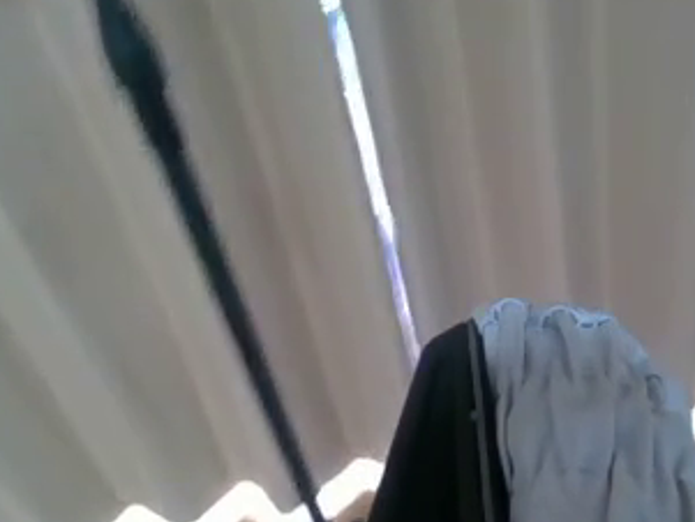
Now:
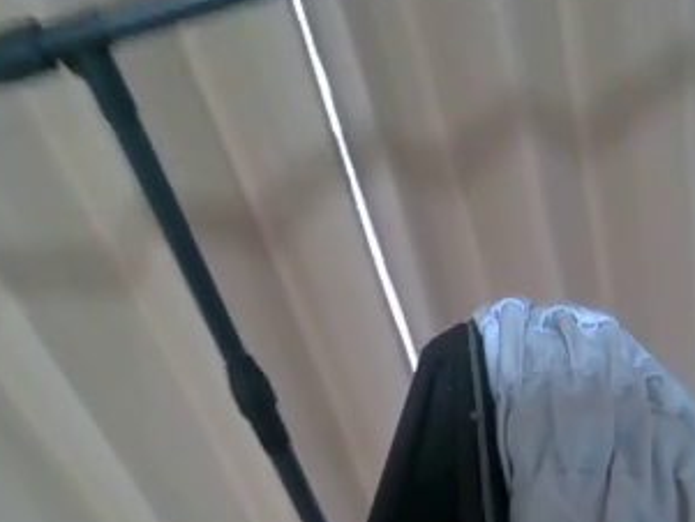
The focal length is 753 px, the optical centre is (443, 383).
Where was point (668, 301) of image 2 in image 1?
[670, 89]
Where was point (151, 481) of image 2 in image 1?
[47, 252]
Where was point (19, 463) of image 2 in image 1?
out of view
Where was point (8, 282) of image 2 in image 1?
out of view
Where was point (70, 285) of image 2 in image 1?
out of view
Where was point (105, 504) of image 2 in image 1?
out of view
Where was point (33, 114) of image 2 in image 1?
out of view
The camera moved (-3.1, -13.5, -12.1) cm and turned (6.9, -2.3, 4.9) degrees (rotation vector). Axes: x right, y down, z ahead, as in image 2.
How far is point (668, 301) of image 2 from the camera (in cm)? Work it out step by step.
In image 1: (670, 89)
Lens distortion: small
Corrected for the turn = (670, 89) rotated by (-6.9, 2.3, -4.9) degrees = (672, 168)
Disparity in y = 168 - 301 = -133 px
Pixels from centre = 168 - 383 = -215 px
Depth = (focal length * move down - pixels from centre * move ahead) / disparity = (753 * (-13.5) - (-215) * (-12.1)) / (-133) = (-10165.5 - 2601.5) / (-133) = -12767 / (-133) = 96.0 cm
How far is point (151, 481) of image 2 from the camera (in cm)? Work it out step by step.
In image 1: (47, 252)
Lens distortion: small
Corrected for the turn = (47, 252) rotated by (-6.9, 2.3, -4.9) degrees = (83, 377)
Disparity in y = 377 - 481 = -104 px
Pixels from centre = 377 - 383 = -6 px
Depth = (focal length * move down - pixels from centre * move ahead) / disparity = (753 * (-13.5) - (-6) * (-12.1)) / (-104) = (-10165.5 - 72.6) / (-104) = -10238.1 / (-104) = 98.4 cm
